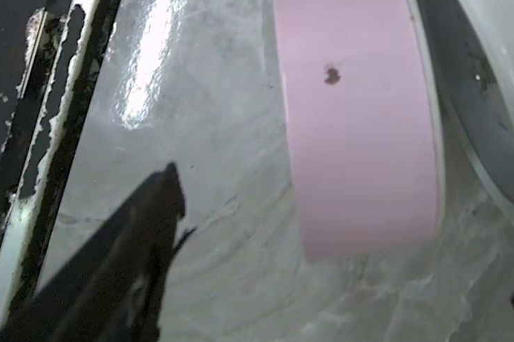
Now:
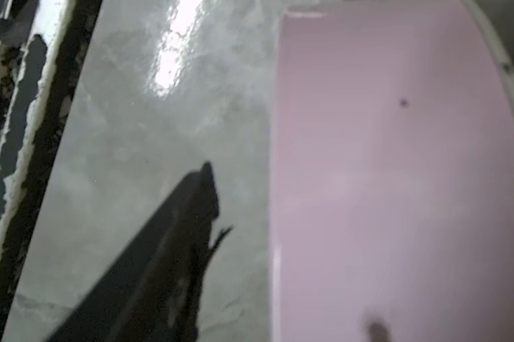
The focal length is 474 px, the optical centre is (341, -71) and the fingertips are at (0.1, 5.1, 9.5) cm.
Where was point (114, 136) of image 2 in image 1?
[137, 78]
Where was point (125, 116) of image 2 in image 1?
[146, 62]
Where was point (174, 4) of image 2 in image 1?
out of view
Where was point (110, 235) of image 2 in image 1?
[135, 155]
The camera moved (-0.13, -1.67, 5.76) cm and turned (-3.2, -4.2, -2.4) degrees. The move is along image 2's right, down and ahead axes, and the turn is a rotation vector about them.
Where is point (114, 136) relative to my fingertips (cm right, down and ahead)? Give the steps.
Same point in image 1: (137, 78)
Lens distortion: small
Corrected for the turn = (137, 78) rotated by (3.2, 4.2, 2.4) degrees = (174, 38)
Parallax in y = 38 - 136 = -98 px
Pixels from centre = 38 - (-71) = 109 px
Depth = (focal length * move down - pixels from centre * move ahead) / parallax = (474 * (-1.67) - 109 * 5.76) / (-98) = (-791.58 - 627.84) / (-98) = -1419.42 / (-98) = 14.5 cm
Right of the camera ~ -7.0 cm
Down from the camera ~ 5.9 cm
Offset = (right, down, depth) - fingertips = (-7.0, 5.9, 14.5) - (0.1, 5.1, 9.5) = (-7.1, 0.8, 5.0) cm
Would the fingertips close on that exact spot? no
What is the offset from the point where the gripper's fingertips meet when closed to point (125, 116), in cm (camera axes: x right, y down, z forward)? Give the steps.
Same point in image 1: (146, 62)
Lens distortion: small
Corrected for the turn = (146, 62) rotated by (3.2, 4.2, 2.4) degrees = (183, 24)
Parallax in y = 24 - 116 = -92 px
Pixels from centre = 24 - (-71) = 95 px
Depth = (focal length * move down - pixels from centre * move ahead) / parallax = (474 * (-1.67) - 95 * 5.76) / (-92) = (-791.58 - 547.2) / (-92) = -1338.78 / (-92) = 14.6 cm
Right of the camera ~ -6.7 cm
Down from the camera ~ 5.4 cm
Offset = (right, down, depth) - fingertips = (-6.7, 5.4, 14.6) - (0.1, 5.1, 9.5) = (-6.8, 0.3, 5.1) cm
Would the fingertips close on that exact spot? no
